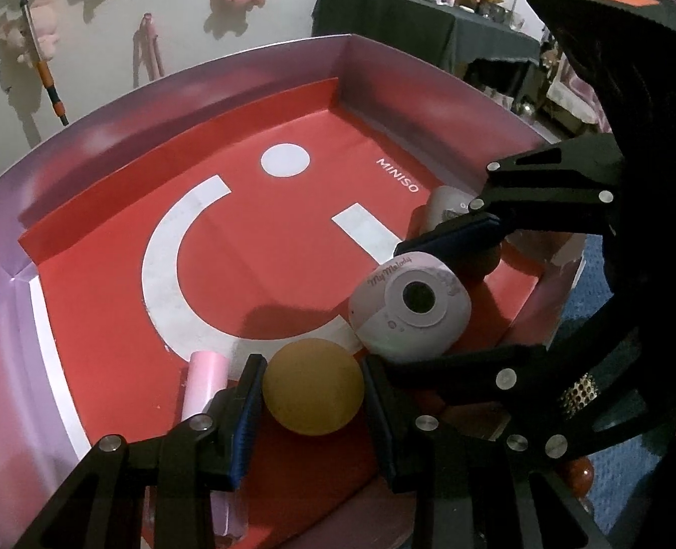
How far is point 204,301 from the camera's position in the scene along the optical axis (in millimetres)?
138

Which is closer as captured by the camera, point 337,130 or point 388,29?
point 337,130

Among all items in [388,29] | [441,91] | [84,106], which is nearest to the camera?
[441,91]

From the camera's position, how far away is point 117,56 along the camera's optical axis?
652 mm

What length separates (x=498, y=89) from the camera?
62.53 inches

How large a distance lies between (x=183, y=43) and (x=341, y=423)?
1285 millimetres

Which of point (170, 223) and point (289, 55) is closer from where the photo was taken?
point (170, 223)

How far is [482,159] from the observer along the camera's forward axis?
18.6cm

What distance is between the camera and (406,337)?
0.117m

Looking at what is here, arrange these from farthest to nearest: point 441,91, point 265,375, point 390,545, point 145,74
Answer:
point 145,74
point 441,91
point 265,375
point 390,545

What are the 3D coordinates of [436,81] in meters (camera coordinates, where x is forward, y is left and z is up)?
(0.176, -0.071, 0.133)

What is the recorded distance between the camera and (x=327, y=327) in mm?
139

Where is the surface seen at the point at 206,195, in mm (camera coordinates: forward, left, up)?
(172, 79, 49)

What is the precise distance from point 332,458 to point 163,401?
3.01 inches

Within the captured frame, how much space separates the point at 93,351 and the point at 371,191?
0.183 m

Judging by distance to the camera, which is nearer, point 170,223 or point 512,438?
point 512,438

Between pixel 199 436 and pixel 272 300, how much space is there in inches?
3.24

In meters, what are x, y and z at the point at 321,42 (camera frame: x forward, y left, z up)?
(0.186, 0.008, 0.176)

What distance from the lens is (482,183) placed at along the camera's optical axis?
19.7 cm

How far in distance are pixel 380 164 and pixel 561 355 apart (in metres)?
0.167

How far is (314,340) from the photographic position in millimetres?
115

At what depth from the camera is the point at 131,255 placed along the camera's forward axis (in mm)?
144

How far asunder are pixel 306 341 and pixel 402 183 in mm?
130
